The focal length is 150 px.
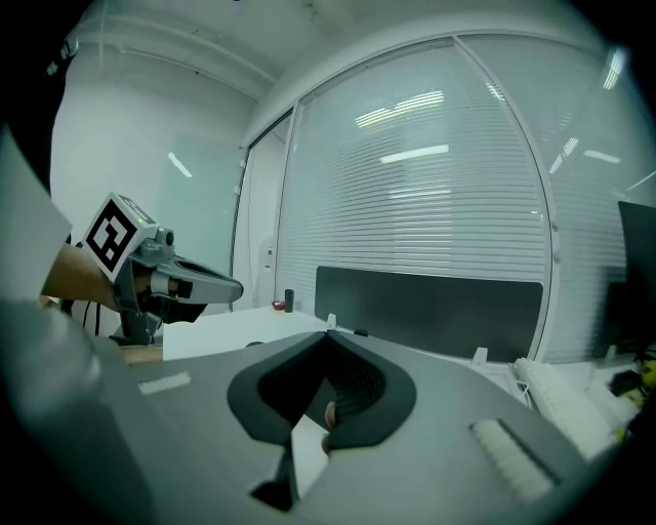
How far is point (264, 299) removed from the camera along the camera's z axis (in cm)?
195.1

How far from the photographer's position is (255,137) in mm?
1388

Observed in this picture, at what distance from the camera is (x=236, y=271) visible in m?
1.659

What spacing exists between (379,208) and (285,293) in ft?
1.929

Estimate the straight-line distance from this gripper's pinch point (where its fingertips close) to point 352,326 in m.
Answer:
0.516

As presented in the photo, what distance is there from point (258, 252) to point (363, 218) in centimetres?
179.3

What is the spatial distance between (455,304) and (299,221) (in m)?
0.767

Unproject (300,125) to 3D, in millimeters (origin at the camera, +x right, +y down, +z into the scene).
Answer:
(-195, -948, 912)

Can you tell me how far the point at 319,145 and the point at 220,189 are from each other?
4.063 feet

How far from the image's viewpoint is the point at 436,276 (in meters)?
0.400

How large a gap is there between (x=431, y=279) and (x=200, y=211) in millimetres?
1859

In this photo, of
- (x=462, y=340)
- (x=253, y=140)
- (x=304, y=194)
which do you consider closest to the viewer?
(x=462, y=340)

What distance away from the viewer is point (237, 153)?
56.66 inches

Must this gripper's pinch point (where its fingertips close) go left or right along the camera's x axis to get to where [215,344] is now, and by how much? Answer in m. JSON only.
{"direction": "left", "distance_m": 0.338}

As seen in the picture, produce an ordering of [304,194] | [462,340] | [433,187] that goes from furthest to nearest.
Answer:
[304,194] → [433,187] → [462,340]

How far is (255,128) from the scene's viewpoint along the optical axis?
136.1cm

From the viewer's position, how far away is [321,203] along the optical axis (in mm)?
738

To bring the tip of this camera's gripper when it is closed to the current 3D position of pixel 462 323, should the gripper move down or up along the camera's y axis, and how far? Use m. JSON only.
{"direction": "down", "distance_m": 0.135}

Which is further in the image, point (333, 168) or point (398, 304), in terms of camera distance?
point (333, 168)

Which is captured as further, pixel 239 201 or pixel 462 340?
pixel 239 201

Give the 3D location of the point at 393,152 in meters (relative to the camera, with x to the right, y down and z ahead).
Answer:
(0.258, -0.417, 0.522)

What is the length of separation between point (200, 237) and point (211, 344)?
1.363 meters

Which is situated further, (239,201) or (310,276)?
(239,201)

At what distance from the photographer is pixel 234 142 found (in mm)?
1394

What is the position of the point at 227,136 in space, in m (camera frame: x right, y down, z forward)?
(-1.166, -1.392, 1.334)

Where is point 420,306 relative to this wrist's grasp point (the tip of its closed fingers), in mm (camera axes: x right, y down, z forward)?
(289, 95, 313)

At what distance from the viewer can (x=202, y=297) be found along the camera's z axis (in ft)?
0.459
